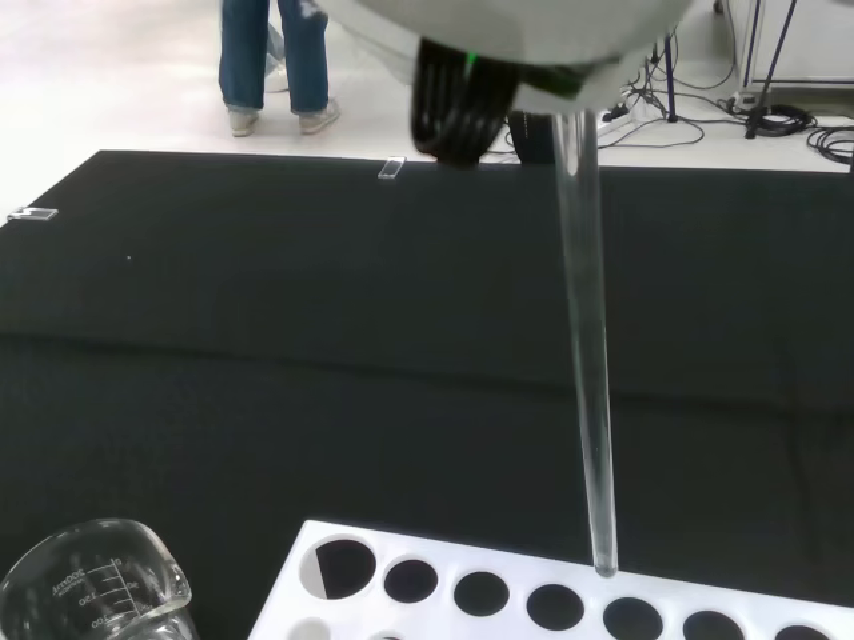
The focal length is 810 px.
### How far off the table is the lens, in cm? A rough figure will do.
37 cm

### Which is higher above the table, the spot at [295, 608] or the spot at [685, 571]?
the spot at [295, 608]

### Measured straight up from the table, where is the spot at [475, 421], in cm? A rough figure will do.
0 cm

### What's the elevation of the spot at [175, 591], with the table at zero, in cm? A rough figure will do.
9 cm

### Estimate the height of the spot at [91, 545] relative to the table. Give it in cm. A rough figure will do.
9 cm

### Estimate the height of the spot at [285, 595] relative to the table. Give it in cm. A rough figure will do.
9 cm

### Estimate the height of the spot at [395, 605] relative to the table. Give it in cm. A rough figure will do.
9 cm

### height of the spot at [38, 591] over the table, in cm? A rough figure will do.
8 cm

